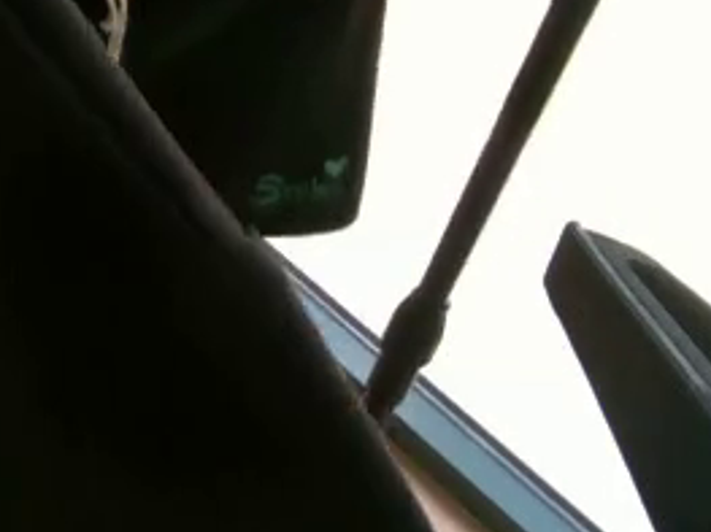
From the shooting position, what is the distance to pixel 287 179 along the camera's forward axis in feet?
2.565

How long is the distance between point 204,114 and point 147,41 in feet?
0.290

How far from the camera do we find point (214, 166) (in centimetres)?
72.6

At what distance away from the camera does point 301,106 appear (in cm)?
73.2

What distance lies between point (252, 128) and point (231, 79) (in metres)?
0.052

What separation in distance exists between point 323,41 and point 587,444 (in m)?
0.984

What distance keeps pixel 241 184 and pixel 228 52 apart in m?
0.128

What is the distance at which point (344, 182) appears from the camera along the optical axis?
81.3cm

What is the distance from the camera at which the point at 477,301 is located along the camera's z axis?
5.010 feet

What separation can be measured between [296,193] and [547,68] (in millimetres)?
403

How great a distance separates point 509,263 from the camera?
4.880ft

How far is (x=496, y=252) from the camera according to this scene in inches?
58.04

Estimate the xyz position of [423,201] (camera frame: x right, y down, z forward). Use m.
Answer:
(0.104, -0.107, 1.518)

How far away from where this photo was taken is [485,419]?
1.570 metres

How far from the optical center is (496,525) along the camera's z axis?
4.763ft

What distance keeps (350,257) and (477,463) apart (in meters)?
0.448

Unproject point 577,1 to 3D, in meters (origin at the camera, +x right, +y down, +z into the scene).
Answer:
(0.089, -0.110, 0.394)

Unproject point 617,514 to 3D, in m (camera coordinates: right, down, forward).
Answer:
(0.392, 0.385, 1.438)
